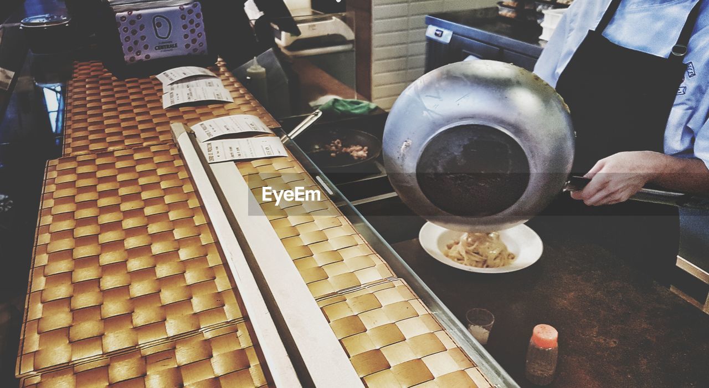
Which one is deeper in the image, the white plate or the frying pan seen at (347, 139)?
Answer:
The frying pan
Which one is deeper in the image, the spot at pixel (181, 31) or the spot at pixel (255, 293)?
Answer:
The spot at pixel (181, 31)
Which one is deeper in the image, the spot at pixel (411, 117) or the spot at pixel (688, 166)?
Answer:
The spot at pixel (688, 166)
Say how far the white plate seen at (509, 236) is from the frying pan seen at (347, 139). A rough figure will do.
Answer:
0.6 m
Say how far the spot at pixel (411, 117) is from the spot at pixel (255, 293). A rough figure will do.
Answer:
0.3 m
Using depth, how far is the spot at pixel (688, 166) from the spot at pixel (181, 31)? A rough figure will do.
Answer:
1.3 m
